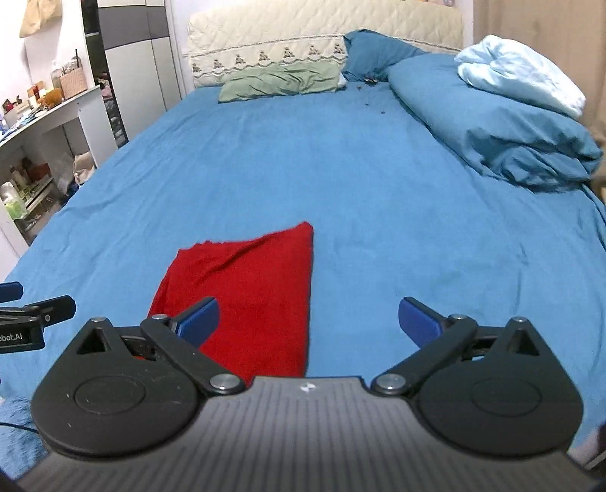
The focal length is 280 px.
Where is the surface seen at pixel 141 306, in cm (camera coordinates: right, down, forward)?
(-25.9, 10.6, 37.8)

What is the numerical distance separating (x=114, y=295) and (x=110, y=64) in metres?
1.262

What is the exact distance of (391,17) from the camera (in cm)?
127.6

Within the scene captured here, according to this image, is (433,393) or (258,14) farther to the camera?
(258,14)

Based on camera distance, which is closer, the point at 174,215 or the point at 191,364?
the point at 191,364

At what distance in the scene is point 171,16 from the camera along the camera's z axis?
134.9cm

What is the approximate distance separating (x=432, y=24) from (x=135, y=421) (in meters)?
2.074

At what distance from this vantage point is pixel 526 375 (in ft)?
0.157

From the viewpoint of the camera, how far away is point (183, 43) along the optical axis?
4.831 ft

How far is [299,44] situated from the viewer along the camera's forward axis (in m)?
1.410

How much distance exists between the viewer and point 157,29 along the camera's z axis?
127.4cm

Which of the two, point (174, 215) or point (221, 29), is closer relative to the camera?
point (174, 215)

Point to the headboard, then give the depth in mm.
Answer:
[322, 26], 1341 mm

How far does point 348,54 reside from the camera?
140.8cm

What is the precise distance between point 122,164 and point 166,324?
98.6 cm

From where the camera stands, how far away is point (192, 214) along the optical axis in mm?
564

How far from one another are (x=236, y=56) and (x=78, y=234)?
148.5cm

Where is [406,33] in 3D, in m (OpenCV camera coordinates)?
(0.635, -1.305, 1.330)
